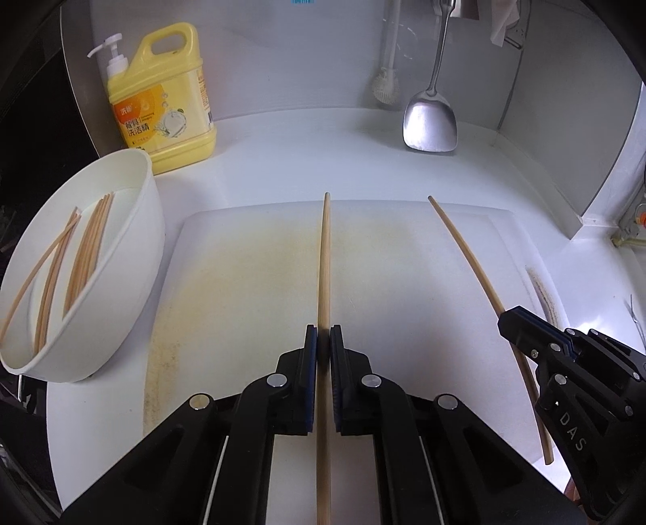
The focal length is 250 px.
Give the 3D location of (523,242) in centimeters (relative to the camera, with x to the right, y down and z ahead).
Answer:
(23.6, -3.2, 22.1)

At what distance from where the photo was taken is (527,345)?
0.325 ft

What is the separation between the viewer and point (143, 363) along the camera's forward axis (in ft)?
0.501

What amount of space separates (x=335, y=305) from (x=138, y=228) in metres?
0.160

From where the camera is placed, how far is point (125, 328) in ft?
0.495

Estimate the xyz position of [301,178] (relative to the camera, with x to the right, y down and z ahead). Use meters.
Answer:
(-0.026, -0.108, 0.278)

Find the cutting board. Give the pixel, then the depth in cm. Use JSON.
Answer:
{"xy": [242, 283], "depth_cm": 18.5}

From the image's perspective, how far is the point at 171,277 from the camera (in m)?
0.187

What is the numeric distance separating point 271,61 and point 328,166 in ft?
0.646

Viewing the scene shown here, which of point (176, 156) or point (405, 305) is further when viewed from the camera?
point (176, 156)

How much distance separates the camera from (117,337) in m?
0.142

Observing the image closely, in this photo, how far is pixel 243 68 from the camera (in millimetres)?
263

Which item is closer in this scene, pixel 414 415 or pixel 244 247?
pixel 414 415

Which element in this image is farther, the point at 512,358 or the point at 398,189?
the point at 398,189

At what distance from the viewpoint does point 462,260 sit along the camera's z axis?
0.659 ft

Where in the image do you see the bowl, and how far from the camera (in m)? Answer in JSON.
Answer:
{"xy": [133, 259], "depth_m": 0.146}

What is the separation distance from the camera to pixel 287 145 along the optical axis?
329 millimetres

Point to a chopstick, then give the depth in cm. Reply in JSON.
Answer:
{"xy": [324, 259], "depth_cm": 18.5}

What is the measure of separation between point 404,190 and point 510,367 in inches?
8.68

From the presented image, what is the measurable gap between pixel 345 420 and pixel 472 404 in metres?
0.128
